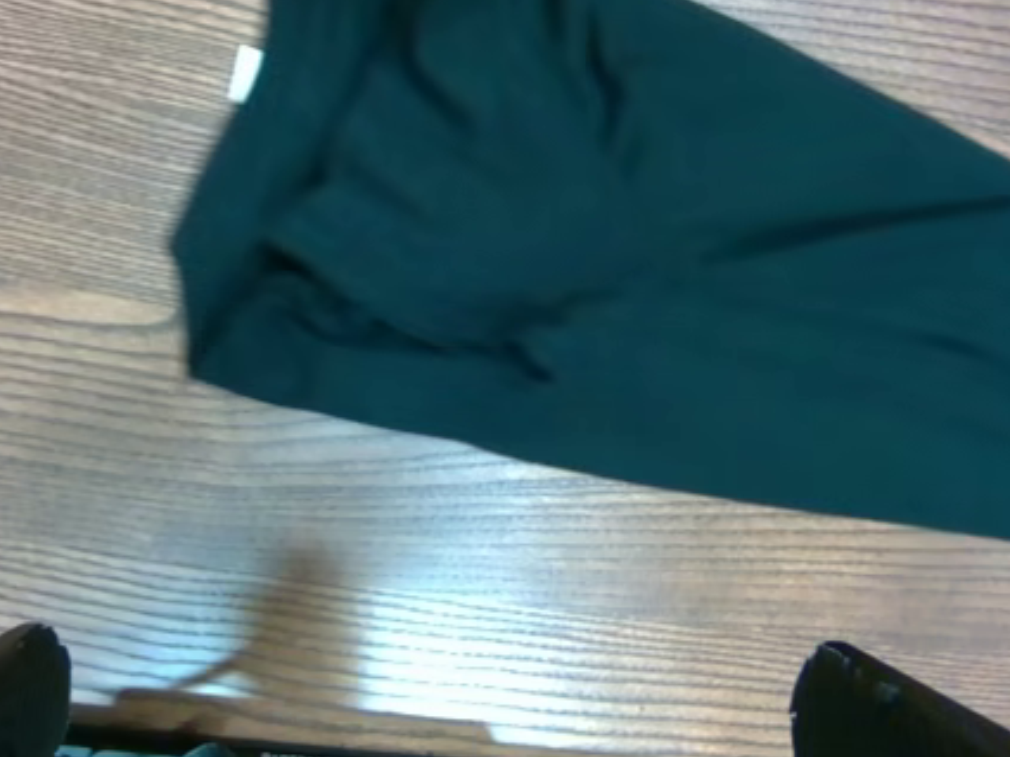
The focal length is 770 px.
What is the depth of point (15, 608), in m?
0.36
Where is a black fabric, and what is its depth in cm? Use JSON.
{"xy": [579, 240], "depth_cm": 37.9}
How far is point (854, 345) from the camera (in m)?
0.40
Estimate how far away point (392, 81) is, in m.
0.36
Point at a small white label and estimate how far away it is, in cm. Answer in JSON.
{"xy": [247, 60], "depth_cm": 35.1}
